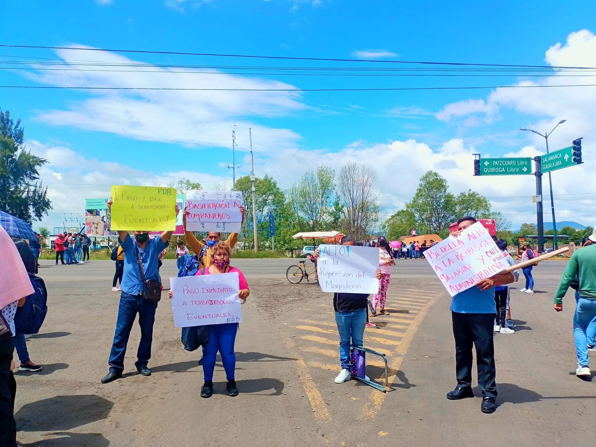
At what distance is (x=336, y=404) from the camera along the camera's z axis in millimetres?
4746

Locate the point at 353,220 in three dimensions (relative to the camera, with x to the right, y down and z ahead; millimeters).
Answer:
(6229, -354, 48594)

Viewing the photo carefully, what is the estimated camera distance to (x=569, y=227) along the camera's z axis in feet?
260

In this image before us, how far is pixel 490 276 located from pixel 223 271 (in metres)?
3.03

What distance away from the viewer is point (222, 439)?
3.91m

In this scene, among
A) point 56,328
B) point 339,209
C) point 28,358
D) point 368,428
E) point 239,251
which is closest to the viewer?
point 368,428

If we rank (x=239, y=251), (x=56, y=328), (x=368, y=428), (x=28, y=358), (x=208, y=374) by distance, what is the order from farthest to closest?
(x=239, y=251), (x=56, y=328), (x=28, y=358), (x=208, y=374), (x=368, y=428)

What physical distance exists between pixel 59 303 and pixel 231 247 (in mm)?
8549

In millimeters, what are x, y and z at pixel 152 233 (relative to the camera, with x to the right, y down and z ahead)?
(-10394, 732, 31047)

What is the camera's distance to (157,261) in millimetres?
5891

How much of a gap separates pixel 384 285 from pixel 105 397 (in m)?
6.95

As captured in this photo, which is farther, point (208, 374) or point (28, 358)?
point (28, 358)

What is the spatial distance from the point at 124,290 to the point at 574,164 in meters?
27.3

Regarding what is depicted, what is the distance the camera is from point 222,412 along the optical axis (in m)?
4.52

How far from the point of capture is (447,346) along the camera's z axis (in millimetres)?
7215

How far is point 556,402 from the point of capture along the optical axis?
476 centimetres

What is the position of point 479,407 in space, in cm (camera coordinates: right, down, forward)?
(191, 194, 458)

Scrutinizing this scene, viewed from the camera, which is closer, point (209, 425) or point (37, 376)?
point (209, 425)

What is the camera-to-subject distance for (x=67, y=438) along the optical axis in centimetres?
393

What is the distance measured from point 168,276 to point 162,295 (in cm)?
637

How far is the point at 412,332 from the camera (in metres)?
8.37

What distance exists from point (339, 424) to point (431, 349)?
10.9 ft

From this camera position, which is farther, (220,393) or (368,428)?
(220,393)
